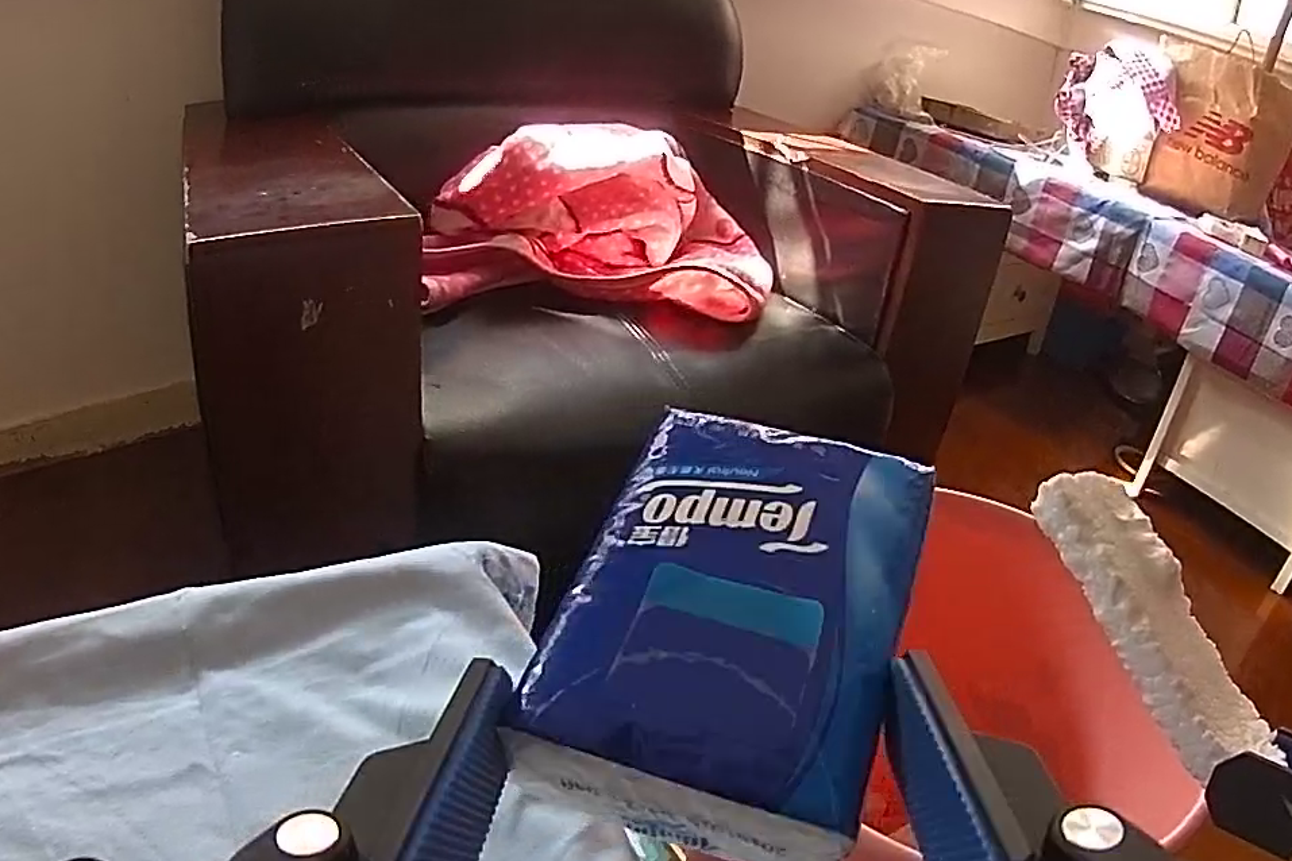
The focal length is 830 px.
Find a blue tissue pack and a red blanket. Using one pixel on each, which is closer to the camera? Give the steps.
Blue tissue pack: at (706, 690), depth ≈ 11.5 cm
Red blanket: at (586, 208), depth ≈ 95.4 cm
Comparison: 11.5 < 95.4
Closer to the camera: blue tissue pack
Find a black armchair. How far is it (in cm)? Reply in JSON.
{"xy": [384, 50], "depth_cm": 94.4}
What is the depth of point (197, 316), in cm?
51.1
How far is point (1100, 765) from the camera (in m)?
0.362
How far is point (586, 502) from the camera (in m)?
0.785
